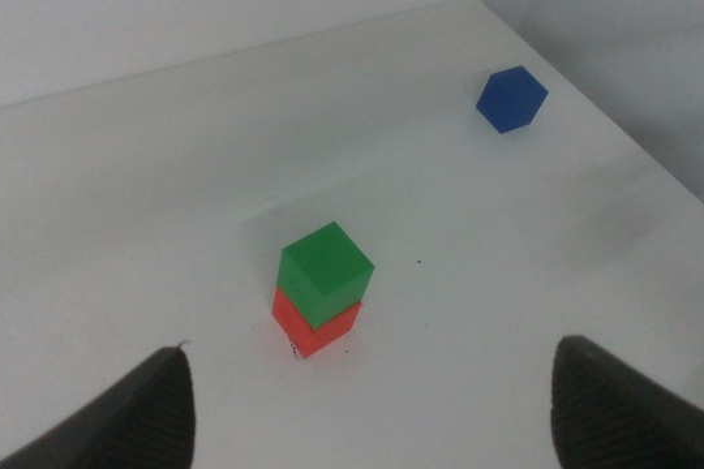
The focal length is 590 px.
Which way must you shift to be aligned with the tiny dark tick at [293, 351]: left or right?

Left

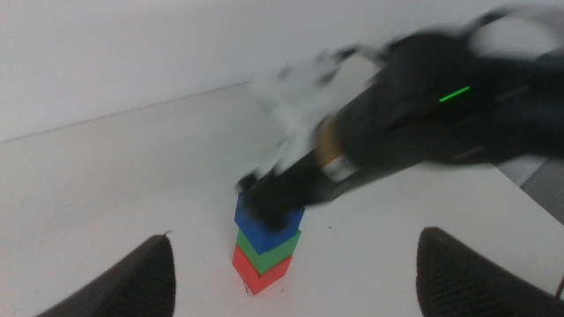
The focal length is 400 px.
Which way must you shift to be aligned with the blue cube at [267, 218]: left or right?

Left

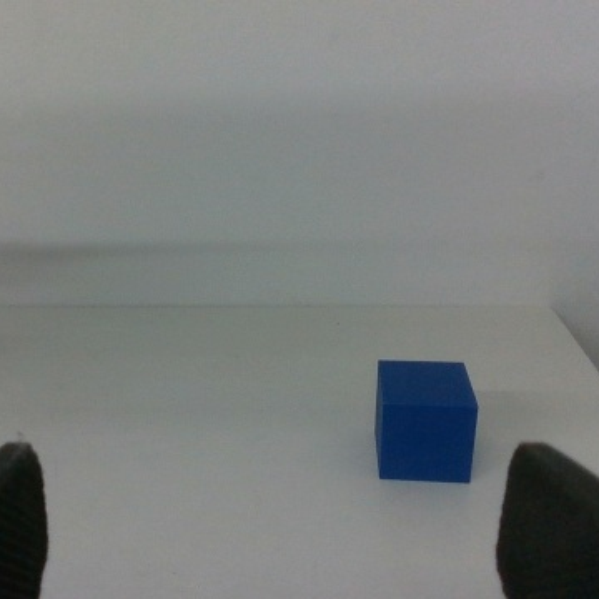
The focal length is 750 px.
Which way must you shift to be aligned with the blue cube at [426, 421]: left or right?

Right

